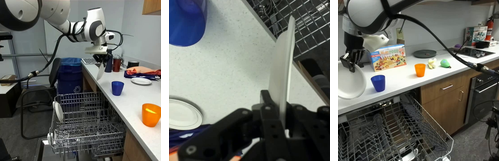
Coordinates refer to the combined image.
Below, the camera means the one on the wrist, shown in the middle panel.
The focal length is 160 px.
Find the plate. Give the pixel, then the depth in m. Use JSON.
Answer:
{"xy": [282, 69], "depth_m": 0.150}

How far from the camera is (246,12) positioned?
0.914ft

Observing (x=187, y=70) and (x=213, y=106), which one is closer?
(x=187, y=70)

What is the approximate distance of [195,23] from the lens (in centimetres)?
25.7

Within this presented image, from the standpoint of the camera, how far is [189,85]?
405 millimetres

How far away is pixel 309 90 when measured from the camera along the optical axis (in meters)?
0.420

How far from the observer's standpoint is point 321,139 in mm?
89

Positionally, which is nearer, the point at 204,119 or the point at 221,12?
the point at 221,12

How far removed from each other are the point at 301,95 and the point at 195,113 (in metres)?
0.299

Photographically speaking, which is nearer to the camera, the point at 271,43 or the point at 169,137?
the point at 271,43

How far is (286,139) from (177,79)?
362 mm

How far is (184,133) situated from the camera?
0.550 metres

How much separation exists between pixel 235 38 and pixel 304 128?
0.818 ft

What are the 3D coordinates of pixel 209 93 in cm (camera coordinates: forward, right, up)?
(42.9, -10.7, -3.5)

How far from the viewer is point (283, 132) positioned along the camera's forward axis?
0.307 feet

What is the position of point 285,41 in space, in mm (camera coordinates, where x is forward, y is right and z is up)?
(157, 33, 36)

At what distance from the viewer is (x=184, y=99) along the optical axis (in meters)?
0.446

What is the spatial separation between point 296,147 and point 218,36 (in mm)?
265
